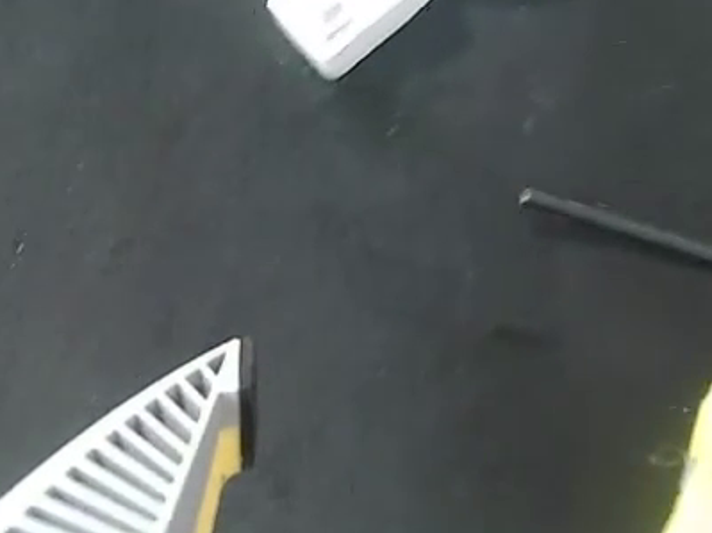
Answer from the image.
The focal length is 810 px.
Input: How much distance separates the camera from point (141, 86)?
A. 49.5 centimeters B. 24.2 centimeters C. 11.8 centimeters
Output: B. 24.2 centimeters
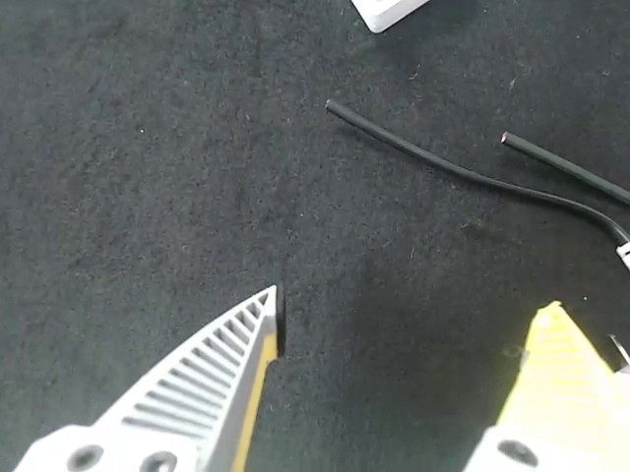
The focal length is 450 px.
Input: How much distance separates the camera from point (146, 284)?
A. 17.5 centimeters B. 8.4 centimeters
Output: A. 17.5 centimeters
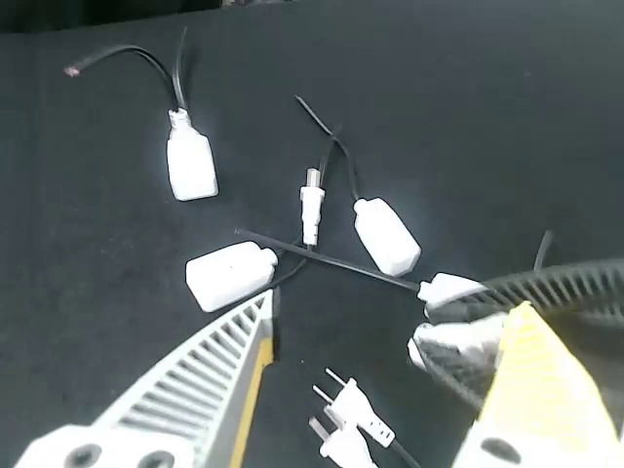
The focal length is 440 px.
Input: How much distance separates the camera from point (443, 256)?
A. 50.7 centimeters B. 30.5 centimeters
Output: B. 30.5 centimeters
